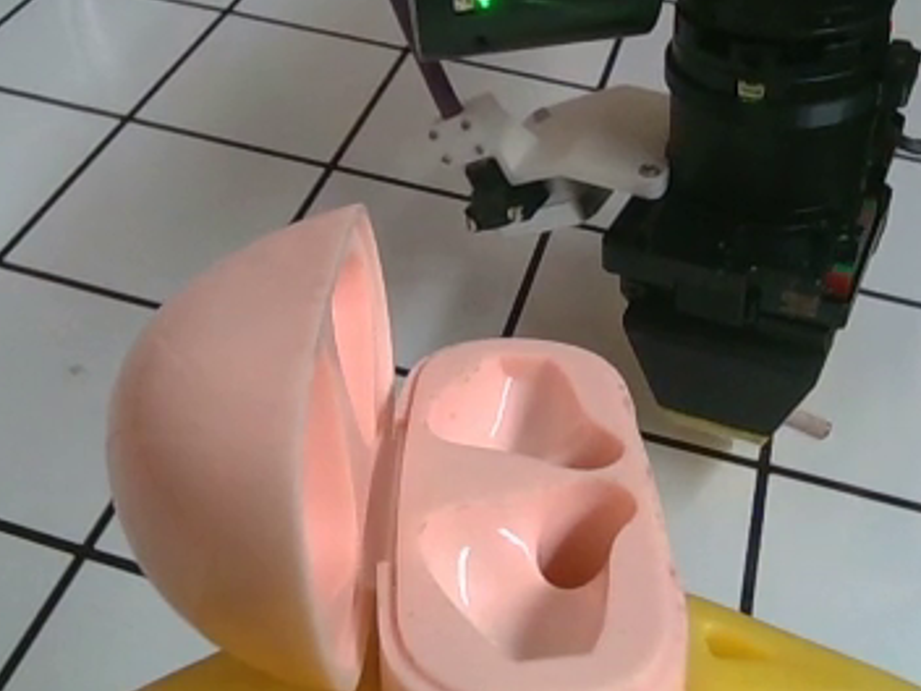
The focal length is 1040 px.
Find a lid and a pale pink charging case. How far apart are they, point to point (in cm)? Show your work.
Lid: at (255, 388), depth ≈ 6.3 cm
Pale pink charging case: at (477, 522), depth ≈ 7.7 cm
Difference across the image ≈ 1.7 cm
Depth difference = 7.7 - 6.3 = 1.4 cm
Total distance = √(difference across the image² + depth difference²) = √(1.7² + 1.4²) = 2.2 cm
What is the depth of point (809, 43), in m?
0.255
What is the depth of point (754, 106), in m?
0.266
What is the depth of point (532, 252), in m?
0.425
